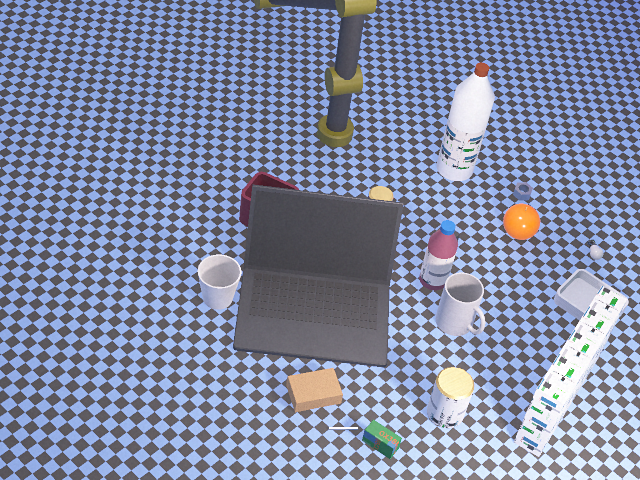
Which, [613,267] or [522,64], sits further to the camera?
[522,64]

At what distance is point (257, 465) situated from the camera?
2.26 meters

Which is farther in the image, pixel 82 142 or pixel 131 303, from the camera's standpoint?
pixel 82 142

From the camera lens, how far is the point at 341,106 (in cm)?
275.6

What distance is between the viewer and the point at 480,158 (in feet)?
9.39

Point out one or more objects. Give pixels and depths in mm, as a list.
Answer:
- mug (460, 305): 2432 mm
- nut (521, 188): 2802 mm

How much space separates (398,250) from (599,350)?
1.635 feet

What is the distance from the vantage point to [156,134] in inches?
110.18

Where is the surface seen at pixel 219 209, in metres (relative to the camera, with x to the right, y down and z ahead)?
(-0.222, -0.067, 2.668)

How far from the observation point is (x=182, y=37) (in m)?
3.03

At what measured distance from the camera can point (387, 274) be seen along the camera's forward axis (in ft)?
8.37

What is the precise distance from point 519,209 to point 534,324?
0.889 feet

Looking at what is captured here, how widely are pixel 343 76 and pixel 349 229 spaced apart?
0.39m

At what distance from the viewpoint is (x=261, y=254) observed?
2535 millimetres

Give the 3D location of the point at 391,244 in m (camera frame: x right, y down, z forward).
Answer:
(0.149, 0.009, 2.520)

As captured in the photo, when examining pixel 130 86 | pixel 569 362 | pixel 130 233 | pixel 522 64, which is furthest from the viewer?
pixel 522 64

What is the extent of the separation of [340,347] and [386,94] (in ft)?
2.60

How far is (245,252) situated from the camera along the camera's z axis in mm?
2534
